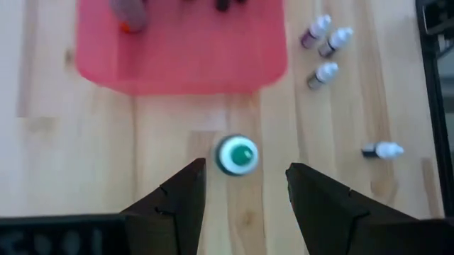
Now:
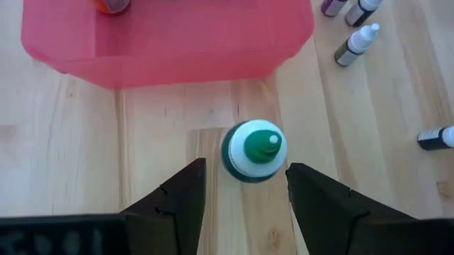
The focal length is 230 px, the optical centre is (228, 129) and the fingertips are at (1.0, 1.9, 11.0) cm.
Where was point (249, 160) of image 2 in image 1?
[233, 162]
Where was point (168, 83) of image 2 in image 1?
[175, 93]
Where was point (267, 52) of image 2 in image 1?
[252, 83]
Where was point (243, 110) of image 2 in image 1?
[233, 118]
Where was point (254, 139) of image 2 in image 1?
[236, 151]
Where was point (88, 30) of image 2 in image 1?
[113, 48]
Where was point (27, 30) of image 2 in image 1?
[80, 56]
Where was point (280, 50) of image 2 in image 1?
[261, 81]
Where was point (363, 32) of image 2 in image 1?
[326, 69]
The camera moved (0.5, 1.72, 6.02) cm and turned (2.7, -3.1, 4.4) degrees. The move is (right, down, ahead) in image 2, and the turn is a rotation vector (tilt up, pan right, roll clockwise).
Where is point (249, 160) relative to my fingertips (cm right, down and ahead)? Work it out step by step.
In image 1: (233, 162)
Lens distortion: small
Corrected for the turn = (233, 162) rotated by (-2.7, 3.1, -4.4) degrees = (249, 172)
Parallax in y = 172 - 160 = 12 px
Pixels from centre = 172 - 129 = 43 px
Depth = (focal length * move down - pixels from centre * move ahead) / parallax = (230 * 1.72 - 43 * 6.02) / 12 = (395.6 - 258.86) / 12 = 136.74 / 12 = 11.4 cm
Right of the camera = (x - centre x) * depth / focal length = (249 - 228) * 11.4 / 230 = 1.0 cm
Down from the camera = (y - centre y) * depth / focal length = (160 - 129) * 11.4 / 230 = 1.5 cm
Offset = (right, down, depth) - fingertips = (1.0, 1.5, 11.4) - (1.0, 1.9, 11.0) = (0.0, -0.4, 0.4) cm
Would the fingertips close on that exact spot? maybe
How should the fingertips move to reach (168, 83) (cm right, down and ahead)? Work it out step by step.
In image 1: (175, 93)
Lens distortion: small
Corrected for the turn = (175, 93) rotated by (-2.7, 3.1, -4.4) degrees = (186, 108)
Parallax in y = 108 - 83 = 25 px
Pixels from centre = 108 - 129 = -21 px
Depth = (focal length * move down - pixels from centre * move ahead) / parallax = (230 * 1.72 - (-21) * 6.02) / 25 = (395.6 - (-126.42)) / 25 = 522.02 / 25 = 20.9 cm
Right of the camera = (x - centre x) * depth / focal length = (168 - 228) * 20.9 / 230 = -5.5 cm
Down from the camera = (y - centre y) * depth / focal length = (83 - 129) * 20.9 / 230 = -4.2 cm
Offset = (right, down, depth) - fingertips = (-5.5, -4.2, 20.9) - (1.0, 1.9, 11.0) = (-6.5, -6.1, 9.9) cm
Would the fingertips close on that exact spot? no
